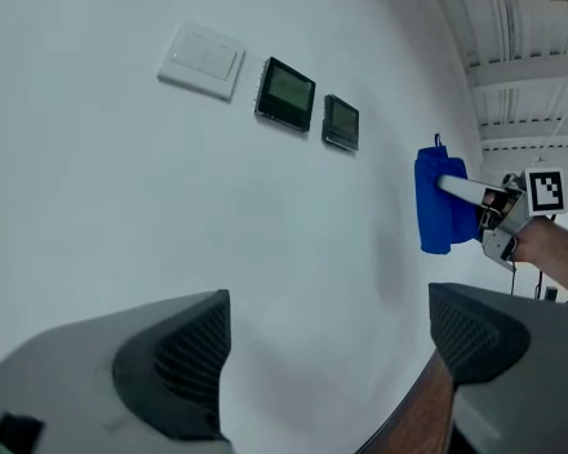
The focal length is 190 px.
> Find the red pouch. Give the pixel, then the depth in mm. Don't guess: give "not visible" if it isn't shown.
not visible
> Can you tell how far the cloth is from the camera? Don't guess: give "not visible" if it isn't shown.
roughly 232 millimetres
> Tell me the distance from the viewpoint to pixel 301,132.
roughly 263 millimetres
